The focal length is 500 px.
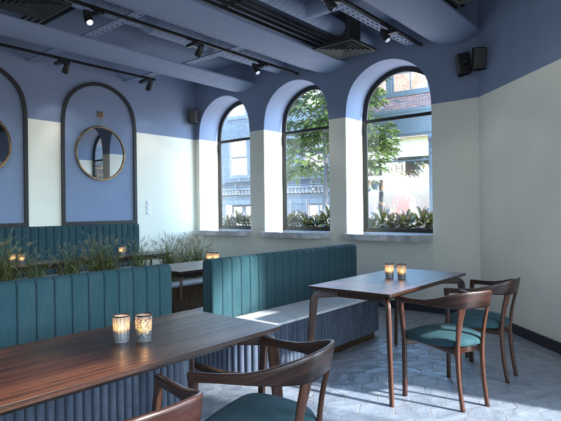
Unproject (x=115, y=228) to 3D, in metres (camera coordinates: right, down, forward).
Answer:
(-2.64, 0.28, 8.05)

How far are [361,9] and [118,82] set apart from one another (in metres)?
4.50

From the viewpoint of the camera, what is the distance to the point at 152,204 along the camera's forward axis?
868 centimetres

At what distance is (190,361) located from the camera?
9.63ft

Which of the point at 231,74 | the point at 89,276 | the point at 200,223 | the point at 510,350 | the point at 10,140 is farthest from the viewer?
the point at 200,223

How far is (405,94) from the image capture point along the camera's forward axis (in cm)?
725

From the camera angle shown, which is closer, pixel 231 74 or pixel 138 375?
pixel 138 375

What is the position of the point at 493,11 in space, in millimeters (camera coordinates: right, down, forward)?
(2419, -2262, 5724)

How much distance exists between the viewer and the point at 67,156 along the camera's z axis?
7524mm

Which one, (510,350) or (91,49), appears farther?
(91,49)

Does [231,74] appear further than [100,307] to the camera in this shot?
Yes

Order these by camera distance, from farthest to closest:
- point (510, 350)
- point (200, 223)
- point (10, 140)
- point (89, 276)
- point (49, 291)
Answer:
1. point (200, 223)
2. point (10, 140)
3. point (510, 350)
4. point (89, 276)
5. point (49, 291)

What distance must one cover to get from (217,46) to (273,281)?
3.47m

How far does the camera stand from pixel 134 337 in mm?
2345

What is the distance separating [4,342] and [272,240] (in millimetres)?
5608

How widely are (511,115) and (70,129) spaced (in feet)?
19.8

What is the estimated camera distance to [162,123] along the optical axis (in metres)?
8.86

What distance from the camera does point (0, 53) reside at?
6.81 m

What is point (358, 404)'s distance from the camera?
347cm

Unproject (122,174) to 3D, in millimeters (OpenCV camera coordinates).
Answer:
(-2591, -586, 8230)

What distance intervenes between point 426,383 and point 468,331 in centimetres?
62

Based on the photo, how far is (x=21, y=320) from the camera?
9.46ft

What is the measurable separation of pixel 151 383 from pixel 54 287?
832 mm
